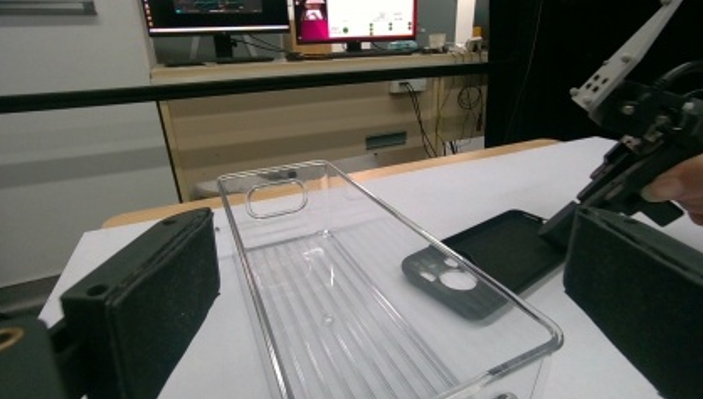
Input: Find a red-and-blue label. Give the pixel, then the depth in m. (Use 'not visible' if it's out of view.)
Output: not visible
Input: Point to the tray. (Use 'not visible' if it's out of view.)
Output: (347, 275)
